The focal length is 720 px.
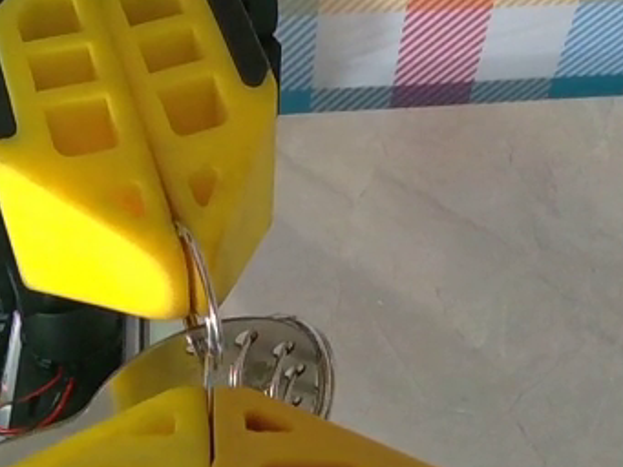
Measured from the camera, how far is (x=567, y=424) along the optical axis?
484mm

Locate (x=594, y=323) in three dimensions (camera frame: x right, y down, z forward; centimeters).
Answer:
(19.4, 6.1, 54.4)

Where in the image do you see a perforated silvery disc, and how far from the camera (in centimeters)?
(280, 360), 11.9 centimeters

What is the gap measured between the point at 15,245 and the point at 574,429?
1.433 ft

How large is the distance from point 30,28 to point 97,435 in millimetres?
73

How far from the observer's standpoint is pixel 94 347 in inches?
17.50

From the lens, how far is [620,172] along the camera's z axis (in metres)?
0.67

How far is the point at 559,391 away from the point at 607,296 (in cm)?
10.0

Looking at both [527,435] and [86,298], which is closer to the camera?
[86,298]

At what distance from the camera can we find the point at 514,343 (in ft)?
1.72

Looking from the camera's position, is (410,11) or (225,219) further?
(410,11)

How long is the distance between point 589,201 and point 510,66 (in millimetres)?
208

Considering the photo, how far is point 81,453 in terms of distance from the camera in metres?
0.07

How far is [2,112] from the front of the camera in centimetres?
10.6

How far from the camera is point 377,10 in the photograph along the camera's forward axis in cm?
70.0

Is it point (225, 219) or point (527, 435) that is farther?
point (527, 435)

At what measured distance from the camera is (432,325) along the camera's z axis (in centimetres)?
52.9

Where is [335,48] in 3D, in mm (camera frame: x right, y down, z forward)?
(23, -188, 724)
